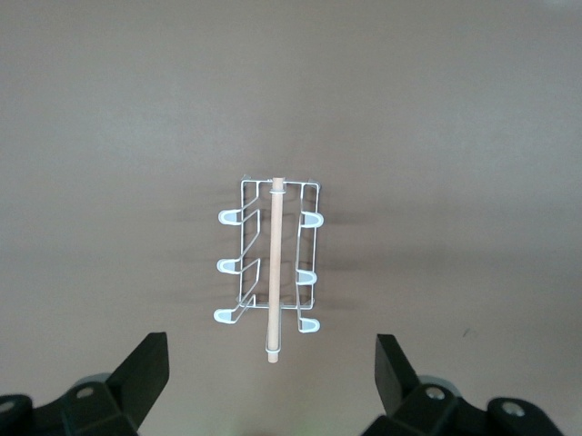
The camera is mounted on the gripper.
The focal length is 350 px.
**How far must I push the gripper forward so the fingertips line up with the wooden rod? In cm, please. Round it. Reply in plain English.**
Around 29 centimeters to go.

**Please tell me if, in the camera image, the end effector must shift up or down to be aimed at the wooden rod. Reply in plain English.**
It has to go up to point at the wooden rod.

